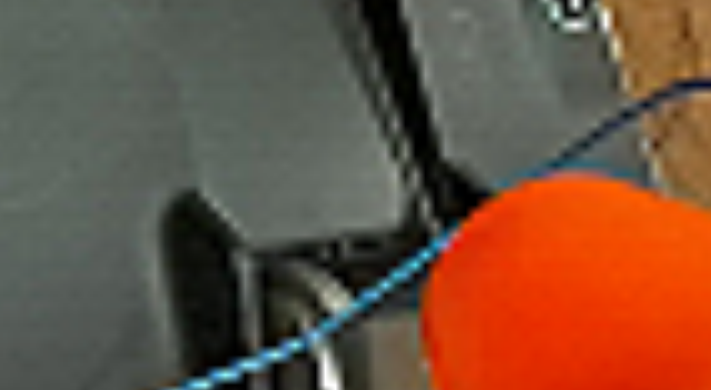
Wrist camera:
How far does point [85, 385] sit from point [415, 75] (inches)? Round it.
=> 13
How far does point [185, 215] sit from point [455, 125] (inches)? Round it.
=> 9
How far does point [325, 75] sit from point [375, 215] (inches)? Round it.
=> 4
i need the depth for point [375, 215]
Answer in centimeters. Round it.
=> 64
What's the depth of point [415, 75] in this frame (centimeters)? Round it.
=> 67
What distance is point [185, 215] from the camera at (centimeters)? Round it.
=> 53
